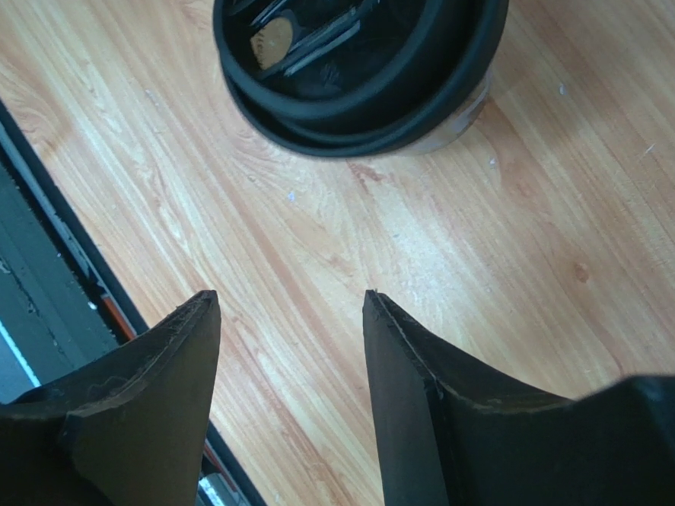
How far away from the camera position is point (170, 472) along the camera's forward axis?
0.302ft

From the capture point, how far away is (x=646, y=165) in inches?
8.36

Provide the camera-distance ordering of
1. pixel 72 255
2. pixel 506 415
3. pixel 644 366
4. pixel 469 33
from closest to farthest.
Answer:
pixel 506 415 < pixel 469 33 < pixel 644 366 < pixel 72 255

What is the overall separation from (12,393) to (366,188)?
1.340ft

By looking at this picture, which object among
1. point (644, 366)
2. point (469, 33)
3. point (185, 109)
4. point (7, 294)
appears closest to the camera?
point (469, 33)

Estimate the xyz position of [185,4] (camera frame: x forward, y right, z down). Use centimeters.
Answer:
(26.9, -8.7, -14.1)

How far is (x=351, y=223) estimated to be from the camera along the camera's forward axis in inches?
10.57

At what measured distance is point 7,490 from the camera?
0.04 m

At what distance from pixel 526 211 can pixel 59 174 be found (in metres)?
0.32

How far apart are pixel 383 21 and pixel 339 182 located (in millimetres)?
134

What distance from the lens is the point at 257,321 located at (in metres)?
0.31

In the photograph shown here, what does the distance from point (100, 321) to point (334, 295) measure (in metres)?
0.20

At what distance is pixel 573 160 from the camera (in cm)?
22.2

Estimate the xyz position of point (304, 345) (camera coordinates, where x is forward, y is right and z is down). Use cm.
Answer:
(30.3, -2.1, 5.7)

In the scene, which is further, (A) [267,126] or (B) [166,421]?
(A) [267,126]

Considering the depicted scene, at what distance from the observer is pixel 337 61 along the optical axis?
0.450 ft

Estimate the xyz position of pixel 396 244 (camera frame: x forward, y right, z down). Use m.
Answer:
(0.262, 0.030, -0.005)

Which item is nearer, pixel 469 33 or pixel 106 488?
pixel 106 488

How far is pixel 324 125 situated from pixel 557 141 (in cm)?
12.5

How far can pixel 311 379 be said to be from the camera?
308 mm

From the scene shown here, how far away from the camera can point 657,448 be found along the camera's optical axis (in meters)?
0.04

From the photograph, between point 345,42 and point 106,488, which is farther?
point 345,42
